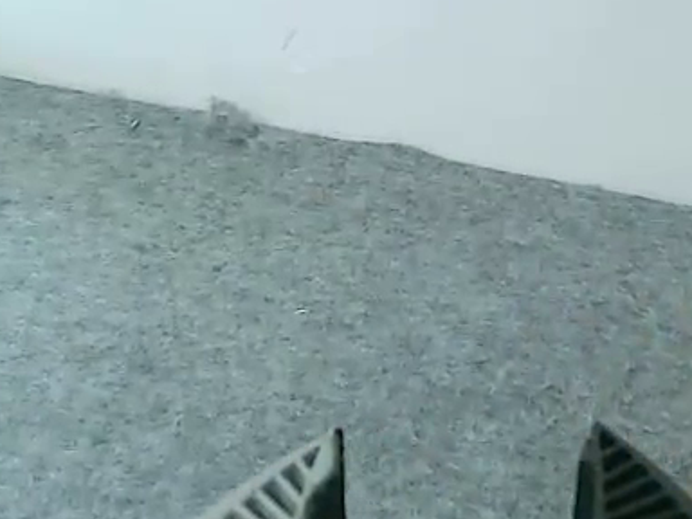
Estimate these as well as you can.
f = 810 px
Along the viewing direction, how far away is the spot at (527,83)?
[1] 440 mm [2] 209 mm
Answer:
[1]
Tell me how far into the scene the spot at (523,480) sits, measured from the camera.
[1] 140 mm [2] 204 mm [3] 297 mm
Answer:
[3]
How far is the spot at (505,247) from me, looking through this camera?
[1] 130 mm [2] 231 mm [3] 412 mm
Answer:
[3]
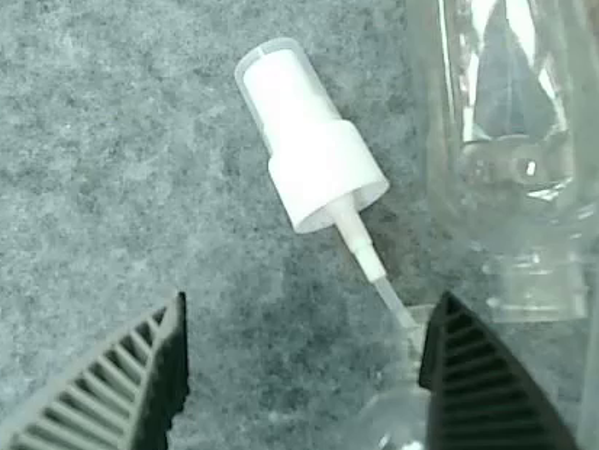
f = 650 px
Along the viewing direction, how far away is the spot at (524,315)?
[1] 152 mm [2] 284 mm
Answer:
[1]
Tell me how far into the scene the spot at (15,137) sits, measured from the camera.
[1] 71 mm [2] 162 mm [3] 107 mm
Answer:
[2]
How far is the spot at (202,434) from me, looking through this camera?
[1] 98 mm [2] 67 mm [3] 144 mm
Answer:
[3]
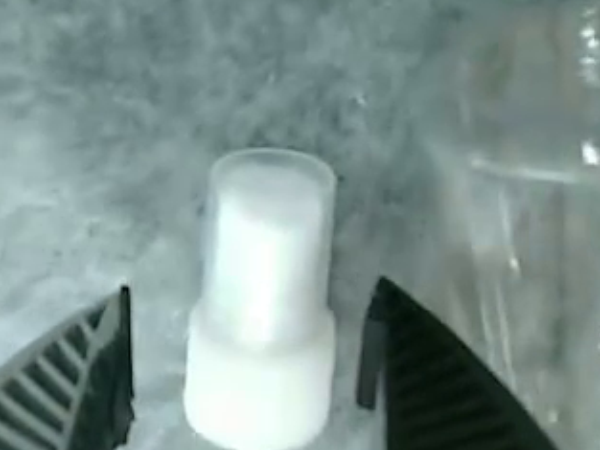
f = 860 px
Along the viewing direction, how far away is the spot at (405,349)?
[1] 228 mm [2] 116 mm
Answer:
[2]
Tell me how far into the scene the spot at (416,25) sits, measured from the camera.
[1] 128 mm [2] 194 mm
Answer:
[1]
How far is the spot at (526,92) from me, looking through this camera?
[1] 260 mm [2] 513 mm [3] 131 mm
Answer:
[3]
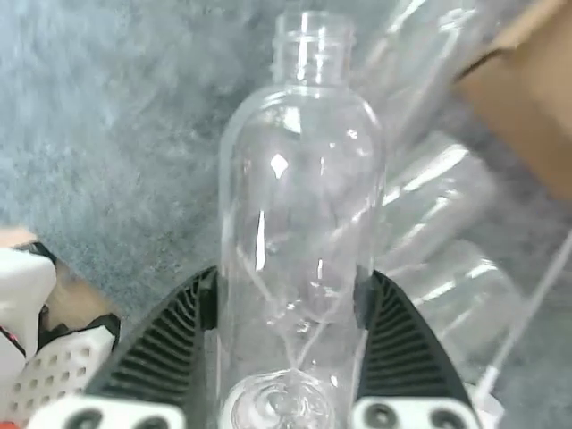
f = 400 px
Along the viewing direction, how far away is the spot at (27,356)?
[1] 198 mm [2] 469 mm [3] 305 mm
Answer:
[1]
Tell me how far into the scene the spot at (82,332) sits, measured from the camera.
[1] 127 mm [2] 215 mm
Answer:
[2]
How far is the spot at (502,121) from me, looking through this camera?
[1] 311 mm [2] 181 mm
Answer:
[2]
